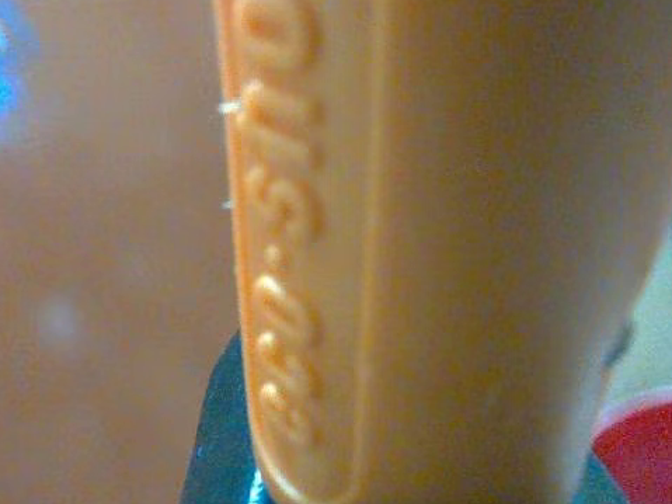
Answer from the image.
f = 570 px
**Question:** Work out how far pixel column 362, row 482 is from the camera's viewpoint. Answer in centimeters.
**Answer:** 6.3 cm

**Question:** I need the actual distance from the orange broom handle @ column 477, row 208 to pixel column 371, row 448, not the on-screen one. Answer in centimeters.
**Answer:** 2.9 cm

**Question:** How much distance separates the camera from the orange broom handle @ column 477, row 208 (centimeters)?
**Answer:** 4.8 cm

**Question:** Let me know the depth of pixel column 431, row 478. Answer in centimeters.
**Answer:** 6.1 cm

